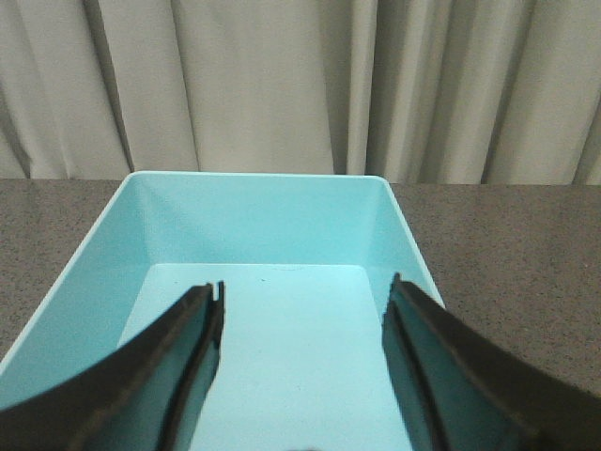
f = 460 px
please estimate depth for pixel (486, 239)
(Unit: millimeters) Around 546 millimeters
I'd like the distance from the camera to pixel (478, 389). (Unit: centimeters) Around 7.1 centimeters
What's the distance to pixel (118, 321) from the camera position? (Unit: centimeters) Around 37.9 centimeters
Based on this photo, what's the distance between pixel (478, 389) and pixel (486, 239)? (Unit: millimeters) Around 512 millimeters
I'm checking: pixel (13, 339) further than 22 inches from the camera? No
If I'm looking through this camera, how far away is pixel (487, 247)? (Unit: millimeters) Around 530 millimeters
